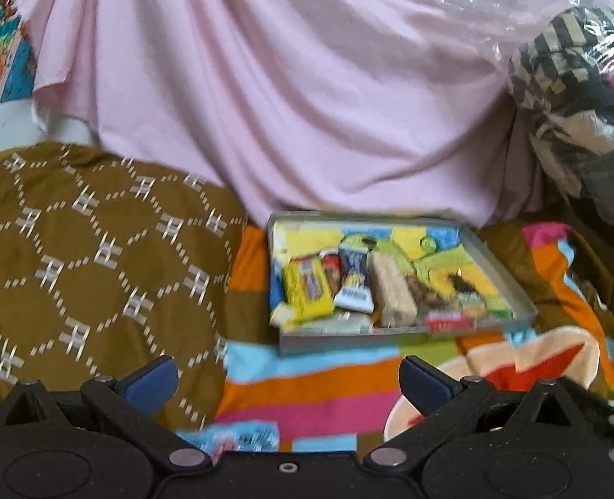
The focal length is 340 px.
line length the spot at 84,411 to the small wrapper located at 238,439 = 8.5 inches
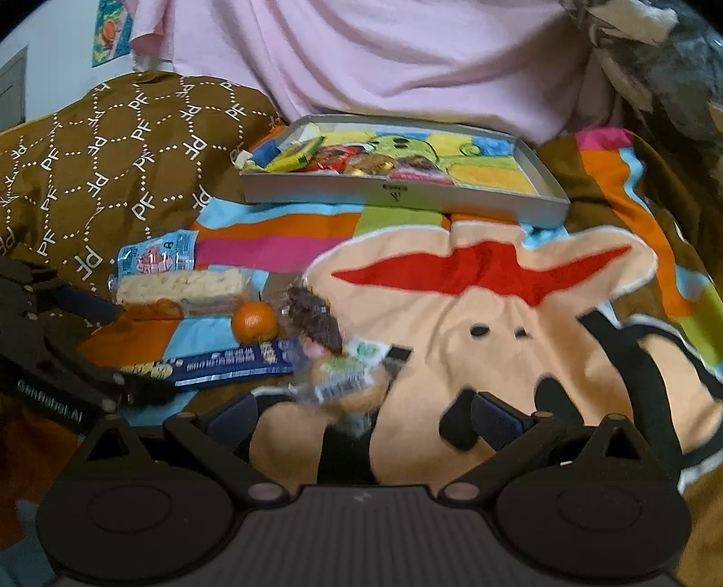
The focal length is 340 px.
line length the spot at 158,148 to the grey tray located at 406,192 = 12.2 inches
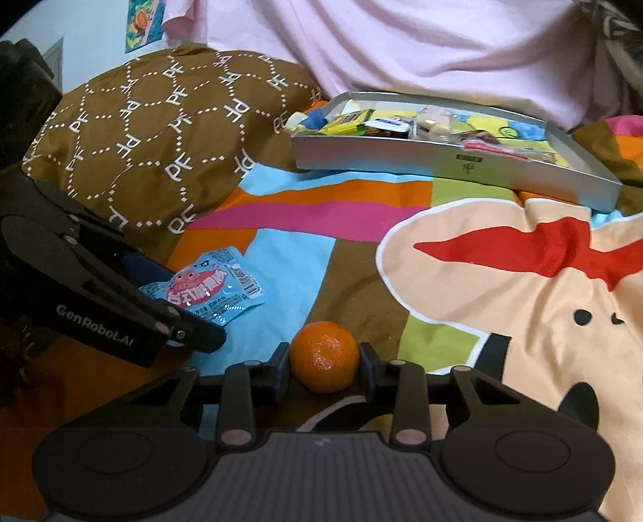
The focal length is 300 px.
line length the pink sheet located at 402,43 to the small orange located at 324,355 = 19.4 inches
